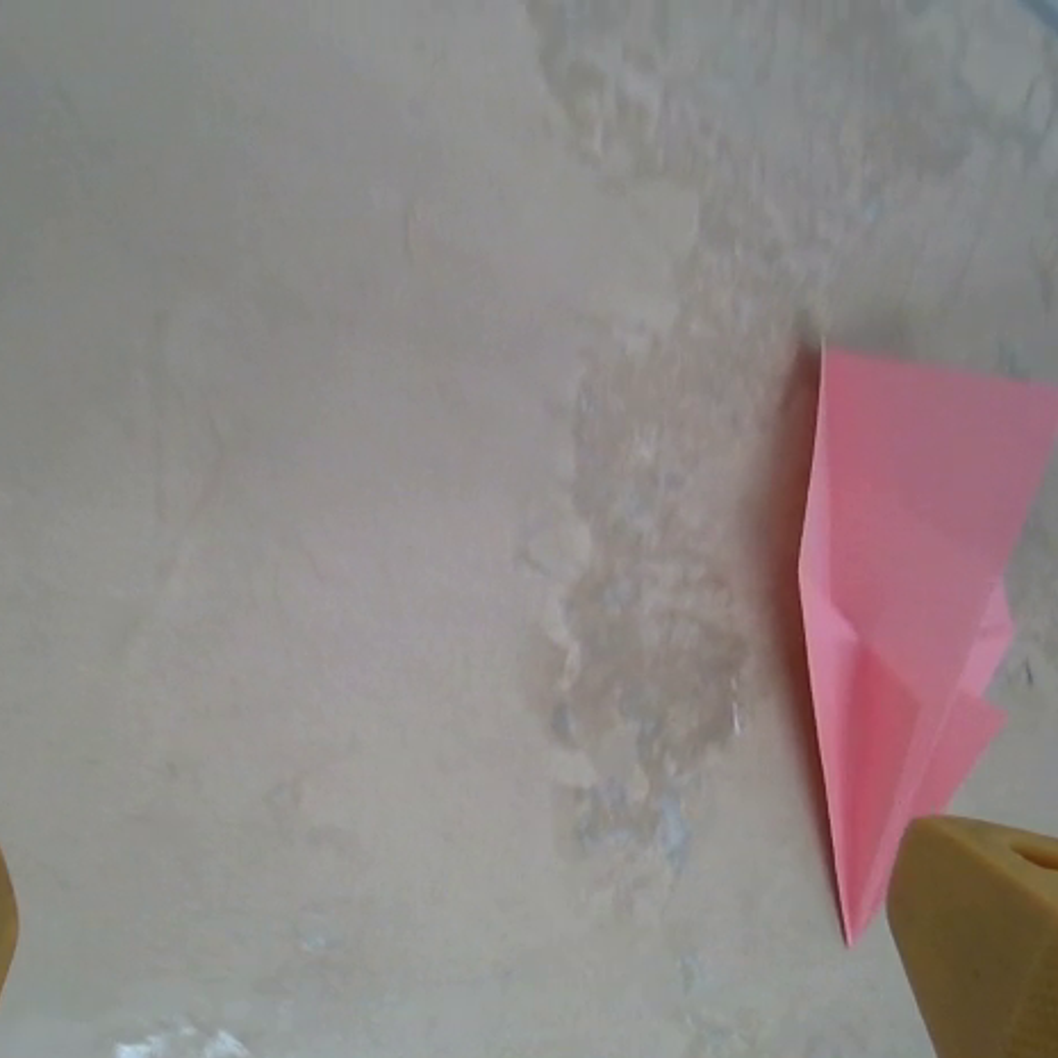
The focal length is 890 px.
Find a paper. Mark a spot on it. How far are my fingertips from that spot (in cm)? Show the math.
Where the fingertips would meet: pixel (442, 864), depth ≈ 9.4 cm
Paper: pixel (931, 456), depth ≈ 29.4 cm
Ahead = object depth - fingertip depth = 29.4 - 9.4 = 20.0 cm
Right of the fingertips ≈ 16.5 cm
Down from the fingertips ≈ -6.2 cm
Distance = sqrt(ahead^2 + right^2 + down^2) = sqrt(20.0^2 + 16.5^2 + (-6.2)^2) = 26.7 cm
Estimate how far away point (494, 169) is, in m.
0.259
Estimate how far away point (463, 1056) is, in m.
0.226
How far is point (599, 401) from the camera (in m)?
0.270
